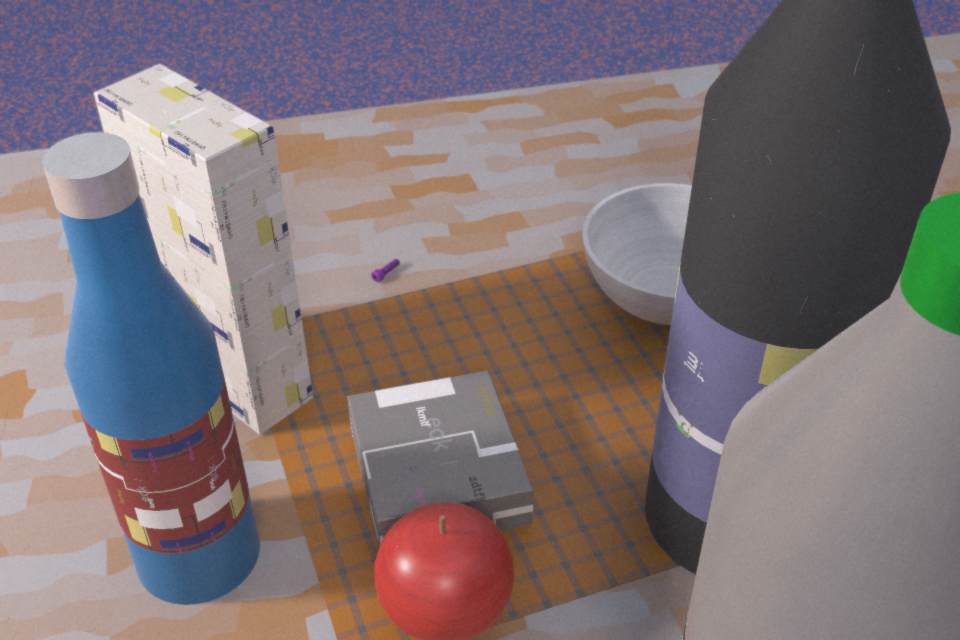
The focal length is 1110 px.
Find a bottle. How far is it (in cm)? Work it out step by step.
Position in the image: (149, 385)
Endpoints: (73, 391), (216, 342)
Apparent size = √((216 - 73)² + (391 - 342)²) = 151 px
True size ≈ 5.8 cm
Depth = focal length · true size / apparent size = 1110 · 5.8 / 151 = 42.6 cm
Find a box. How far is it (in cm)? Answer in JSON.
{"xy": [219, 230], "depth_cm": 51.0}
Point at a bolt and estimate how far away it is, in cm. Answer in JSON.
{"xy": [383, 271], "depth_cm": 70.0}
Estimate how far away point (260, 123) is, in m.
0.51
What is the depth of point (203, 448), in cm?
46.6
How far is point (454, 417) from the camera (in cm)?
57.3
